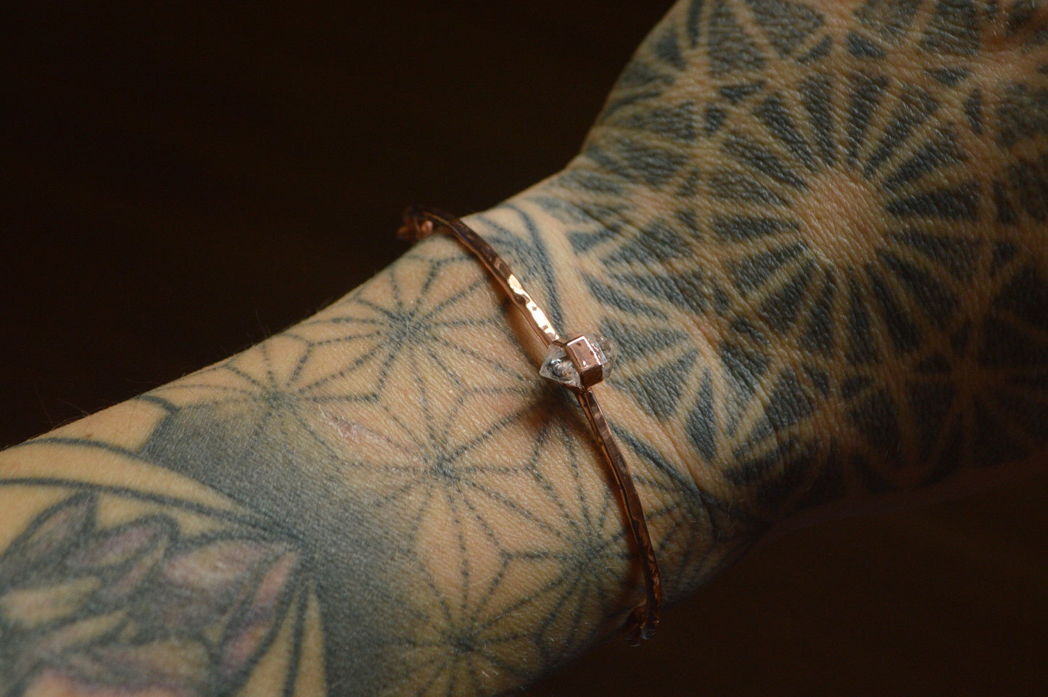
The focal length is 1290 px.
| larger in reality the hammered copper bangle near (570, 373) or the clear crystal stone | the hammered copper bangle |
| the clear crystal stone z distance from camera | 6 in |
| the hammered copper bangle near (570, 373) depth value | 6 in |
